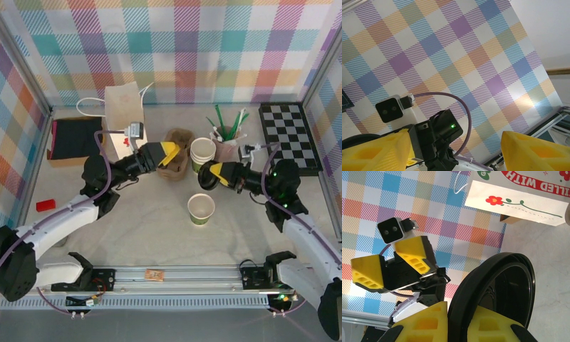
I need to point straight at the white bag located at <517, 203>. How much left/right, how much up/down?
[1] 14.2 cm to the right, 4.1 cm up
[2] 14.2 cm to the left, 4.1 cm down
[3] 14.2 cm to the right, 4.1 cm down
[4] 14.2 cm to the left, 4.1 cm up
1
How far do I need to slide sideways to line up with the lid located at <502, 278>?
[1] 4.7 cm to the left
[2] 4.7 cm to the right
2
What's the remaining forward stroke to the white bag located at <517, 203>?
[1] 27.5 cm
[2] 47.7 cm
1
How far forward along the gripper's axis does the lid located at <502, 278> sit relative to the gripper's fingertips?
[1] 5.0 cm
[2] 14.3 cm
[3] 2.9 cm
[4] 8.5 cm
1
